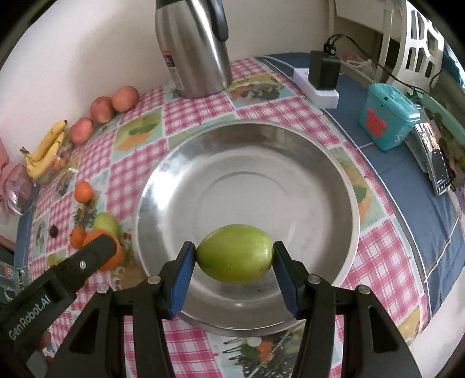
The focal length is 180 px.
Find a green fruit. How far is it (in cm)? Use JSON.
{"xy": [236, 253], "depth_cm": 9.9}
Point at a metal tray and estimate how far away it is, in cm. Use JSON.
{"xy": [265, 176], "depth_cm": 21.1}
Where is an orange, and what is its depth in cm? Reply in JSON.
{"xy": [83, 189], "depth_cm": 22.9}
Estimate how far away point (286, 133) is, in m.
0.20
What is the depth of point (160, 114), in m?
0.31
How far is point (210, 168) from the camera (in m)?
0.23
